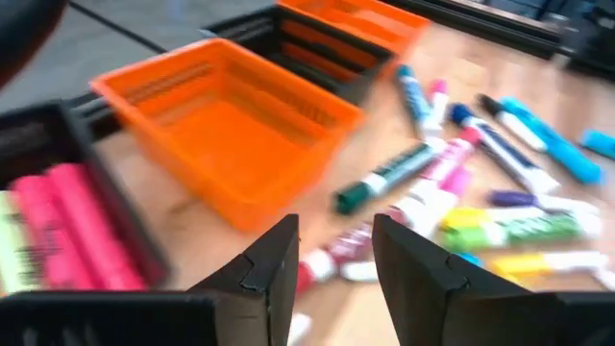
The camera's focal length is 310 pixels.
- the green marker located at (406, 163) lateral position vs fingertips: 2.6 inches right
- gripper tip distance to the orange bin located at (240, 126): 7.4 inches
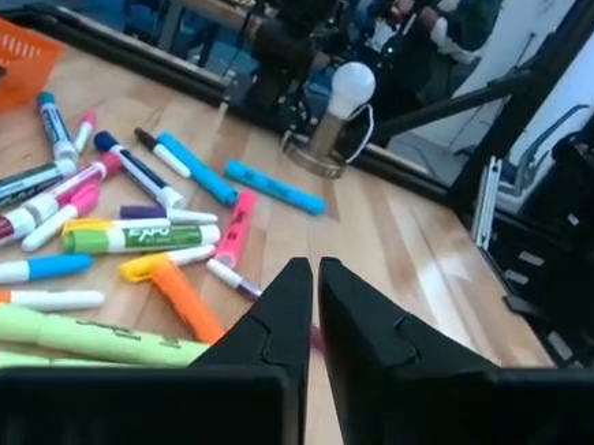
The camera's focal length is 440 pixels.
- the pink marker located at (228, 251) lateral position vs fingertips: 1.9 inches left
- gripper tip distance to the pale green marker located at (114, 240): 9.2 inches
